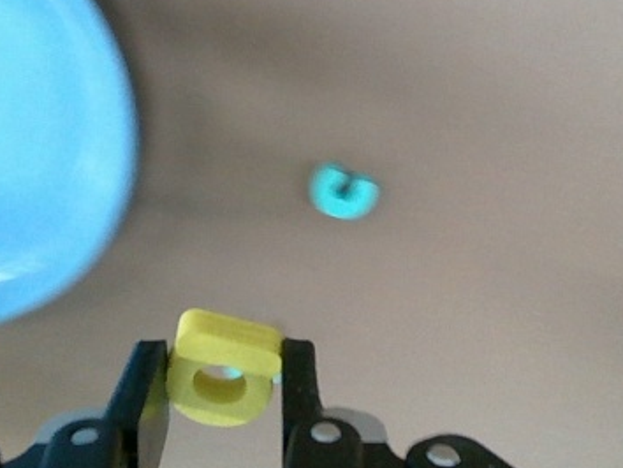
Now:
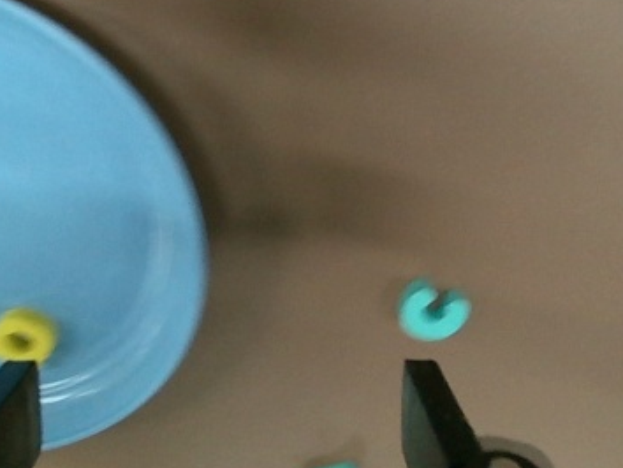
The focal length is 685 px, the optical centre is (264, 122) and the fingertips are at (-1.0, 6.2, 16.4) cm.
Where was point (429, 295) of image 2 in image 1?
[340, 177]
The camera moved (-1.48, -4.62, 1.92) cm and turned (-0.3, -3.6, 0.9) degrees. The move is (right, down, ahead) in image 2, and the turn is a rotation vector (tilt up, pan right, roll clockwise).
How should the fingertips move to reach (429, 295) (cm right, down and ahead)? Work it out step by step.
In image 1: (340, 177)
Lens distortion: small
Without the rotation = (340, 177) rotated by (0.3, 3.6, -0.9) degrees = (385, 172)
Shift in y = 172 - 295 = -123 px
Pixels from centre = 172 - 122 = 50 px
Depth = (focal length × move down - pixels from centre × move ahead) / shift = (685 × (-4.62) - 50 × 1.92) / (-123) = (-3164.7 - 96) / (-123) = -3260.7 / (-123) = 26.5 cm
Right of the camera = (x - centre x) × depth / focal length = (429 - 264) × 26.5 / 685 = 6.4 cm
Down from the camera = (y - centre y) × depth / focal length = (295 - 122) × 26.5 / 685 = 6.7 cm
From the fingertips = (right, down, depth) - fingertips = (6.4, 6.7, 26.5) - (-1.0, 6.2, 16.4) = (7.4, 0.5, 10.1) cm
Between the fingers? no
